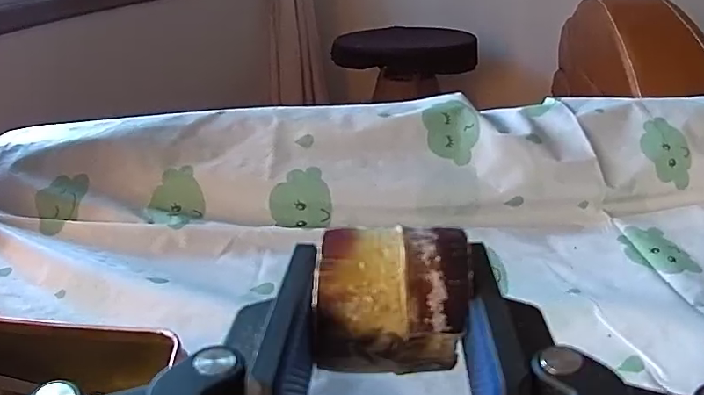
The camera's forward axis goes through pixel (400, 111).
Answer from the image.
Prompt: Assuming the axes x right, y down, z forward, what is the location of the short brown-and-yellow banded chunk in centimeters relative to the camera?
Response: (0.0, 3.2, 9.6)

